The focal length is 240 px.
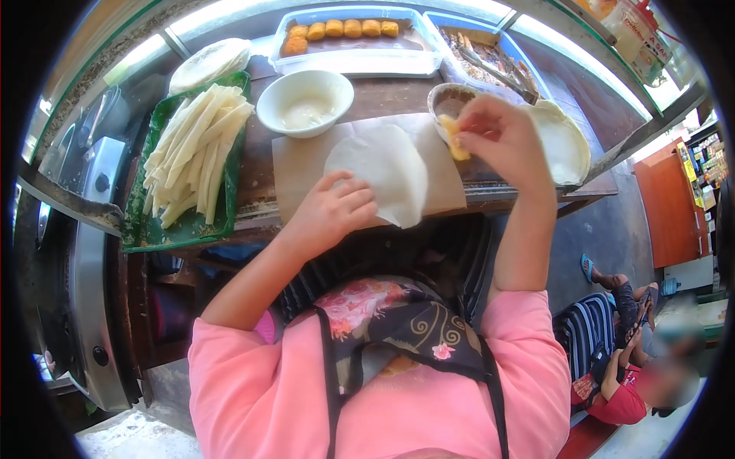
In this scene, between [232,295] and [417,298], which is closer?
[232,295]

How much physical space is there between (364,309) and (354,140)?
0.263 metres

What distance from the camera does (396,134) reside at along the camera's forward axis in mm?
338

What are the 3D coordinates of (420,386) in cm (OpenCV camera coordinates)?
(4.7, 15.5, 20.2)

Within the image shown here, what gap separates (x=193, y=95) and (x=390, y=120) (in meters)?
0.425

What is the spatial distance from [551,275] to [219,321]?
180.6 centimetres

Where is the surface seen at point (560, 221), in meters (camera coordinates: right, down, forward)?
(1.360, -0.092, 1.329)

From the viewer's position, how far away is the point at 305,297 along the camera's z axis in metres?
0.484

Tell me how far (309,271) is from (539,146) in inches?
19.11

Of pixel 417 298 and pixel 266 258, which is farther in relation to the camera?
pixel 417 298

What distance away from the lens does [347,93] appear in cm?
33.3

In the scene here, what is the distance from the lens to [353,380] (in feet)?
0.646

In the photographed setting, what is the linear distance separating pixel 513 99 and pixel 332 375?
60.8cm

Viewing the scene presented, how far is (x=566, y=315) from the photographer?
799 millimetres

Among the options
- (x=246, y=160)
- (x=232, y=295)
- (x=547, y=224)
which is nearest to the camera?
(x=547, y=224)

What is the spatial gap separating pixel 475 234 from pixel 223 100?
654 millimetres

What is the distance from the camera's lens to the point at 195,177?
26.9 centimetres

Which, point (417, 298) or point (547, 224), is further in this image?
point (417, 298)

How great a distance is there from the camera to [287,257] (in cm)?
28.7

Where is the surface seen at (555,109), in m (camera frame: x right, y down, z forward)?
(0.410, -0.284, 0.359)

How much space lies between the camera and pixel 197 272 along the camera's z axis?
634 millimetres

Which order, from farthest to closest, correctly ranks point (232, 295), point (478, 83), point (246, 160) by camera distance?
1. point (478, 83)
2. point (246, 160)
3. point (232, 295)

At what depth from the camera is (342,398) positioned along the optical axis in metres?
0.179
